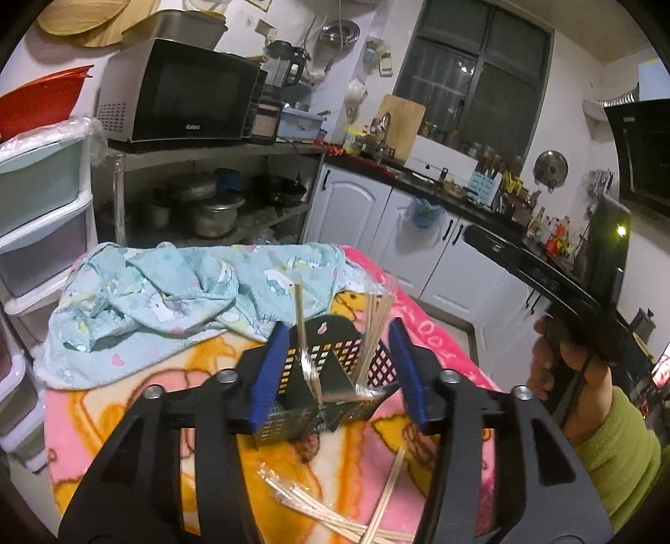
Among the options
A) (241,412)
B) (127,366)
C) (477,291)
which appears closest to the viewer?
(241,412)

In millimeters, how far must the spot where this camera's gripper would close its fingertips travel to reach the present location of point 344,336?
182

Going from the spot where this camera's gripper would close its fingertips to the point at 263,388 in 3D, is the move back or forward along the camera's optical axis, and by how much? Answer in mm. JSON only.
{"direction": "back", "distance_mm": 52}

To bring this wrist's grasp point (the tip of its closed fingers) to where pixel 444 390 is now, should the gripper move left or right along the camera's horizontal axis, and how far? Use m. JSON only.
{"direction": "right", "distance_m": 0.035}

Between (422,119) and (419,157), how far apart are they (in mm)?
336

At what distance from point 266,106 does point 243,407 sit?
3.302 feet

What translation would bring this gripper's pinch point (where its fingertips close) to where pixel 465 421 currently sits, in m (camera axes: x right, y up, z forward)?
(0.036, -0.008, -0.076)

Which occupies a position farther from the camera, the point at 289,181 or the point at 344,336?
the point at 289,181

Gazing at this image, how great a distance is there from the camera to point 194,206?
794 mm

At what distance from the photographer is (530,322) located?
882 mm

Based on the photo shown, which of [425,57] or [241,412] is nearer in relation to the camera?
[241,412]

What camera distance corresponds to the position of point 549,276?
0.13m

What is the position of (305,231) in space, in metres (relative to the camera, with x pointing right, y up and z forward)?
(-0.184, 0.227, 1.648)

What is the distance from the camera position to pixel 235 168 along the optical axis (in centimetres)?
127.8

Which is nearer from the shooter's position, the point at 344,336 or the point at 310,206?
the point at 344,336

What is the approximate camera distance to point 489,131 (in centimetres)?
152.4

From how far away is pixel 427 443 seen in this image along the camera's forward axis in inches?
12.37

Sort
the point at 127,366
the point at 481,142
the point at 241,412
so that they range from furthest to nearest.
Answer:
the point at 481,142 → the point at 127,366 → the point at 241,412

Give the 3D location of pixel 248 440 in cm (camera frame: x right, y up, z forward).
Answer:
(-10.9, -22.0, 26.1)

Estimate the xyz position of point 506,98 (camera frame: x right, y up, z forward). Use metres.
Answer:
(1.363, 1.336, 1.365)

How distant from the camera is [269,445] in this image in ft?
0.87

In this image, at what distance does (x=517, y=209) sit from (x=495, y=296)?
0.70 meters

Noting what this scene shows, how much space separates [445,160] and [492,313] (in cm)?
112.7

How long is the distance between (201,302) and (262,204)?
3.350ft

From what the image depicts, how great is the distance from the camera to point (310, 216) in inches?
63.41

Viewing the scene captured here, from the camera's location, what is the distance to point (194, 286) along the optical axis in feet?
1.28

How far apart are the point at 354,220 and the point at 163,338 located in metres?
1.32
